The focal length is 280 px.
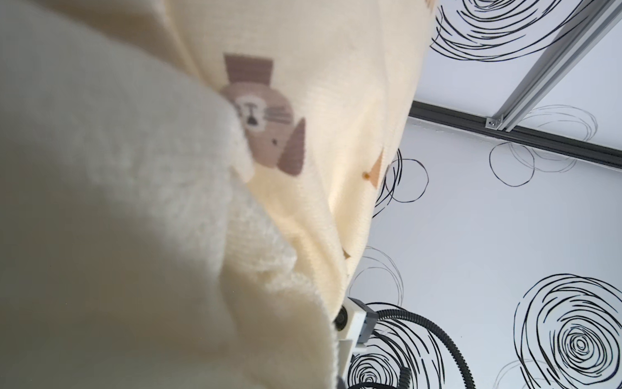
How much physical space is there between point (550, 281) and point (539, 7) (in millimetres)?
541

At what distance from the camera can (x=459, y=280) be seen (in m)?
0.644

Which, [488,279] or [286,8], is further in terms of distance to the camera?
[488,279]

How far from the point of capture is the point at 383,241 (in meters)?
0.689

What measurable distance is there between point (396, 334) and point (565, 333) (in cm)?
37.9

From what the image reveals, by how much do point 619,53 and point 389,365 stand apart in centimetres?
71.7

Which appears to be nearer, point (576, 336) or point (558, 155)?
point (576, 336)

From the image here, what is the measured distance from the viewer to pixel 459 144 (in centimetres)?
75.6

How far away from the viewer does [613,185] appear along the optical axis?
2.239 ft

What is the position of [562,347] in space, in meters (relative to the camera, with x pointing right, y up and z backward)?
(0.563, -0.321, -0.576)

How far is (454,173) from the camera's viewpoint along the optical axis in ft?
2.398

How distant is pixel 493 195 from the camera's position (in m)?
0.703

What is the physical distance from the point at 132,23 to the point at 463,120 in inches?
32.93

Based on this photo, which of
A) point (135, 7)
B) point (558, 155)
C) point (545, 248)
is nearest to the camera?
point (135, 7)

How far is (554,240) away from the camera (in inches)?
25.65

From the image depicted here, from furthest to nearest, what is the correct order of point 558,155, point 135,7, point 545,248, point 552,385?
point 558,155, point 545,248, point 552,385, point 135,7

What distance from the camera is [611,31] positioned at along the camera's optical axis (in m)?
0.468

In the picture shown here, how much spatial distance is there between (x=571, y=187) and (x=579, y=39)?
385 mm

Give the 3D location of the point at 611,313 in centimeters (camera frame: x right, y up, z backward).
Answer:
(68.7, -25.5, -58.7)

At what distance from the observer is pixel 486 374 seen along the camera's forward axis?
0.574m

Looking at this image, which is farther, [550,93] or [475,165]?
[475,165]

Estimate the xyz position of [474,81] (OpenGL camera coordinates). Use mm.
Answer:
(385, 246, -655)

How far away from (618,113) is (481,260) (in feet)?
1.368
